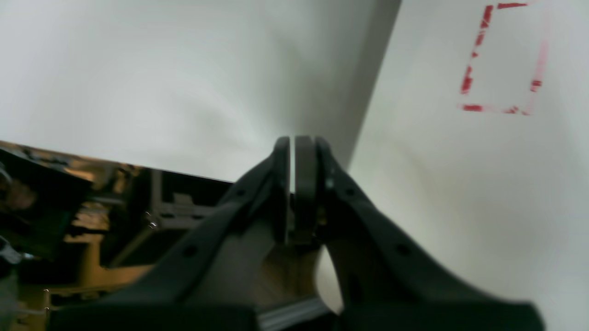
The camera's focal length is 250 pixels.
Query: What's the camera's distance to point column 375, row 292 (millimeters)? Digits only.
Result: 66
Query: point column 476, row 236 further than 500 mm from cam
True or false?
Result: False
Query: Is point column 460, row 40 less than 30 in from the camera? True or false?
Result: True
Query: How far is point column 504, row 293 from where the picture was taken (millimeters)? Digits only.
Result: 275
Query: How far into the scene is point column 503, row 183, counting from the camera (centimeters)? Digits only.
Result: 29.7
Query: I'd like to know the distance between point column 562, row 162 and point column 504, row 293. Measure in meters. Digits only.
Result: 0.159
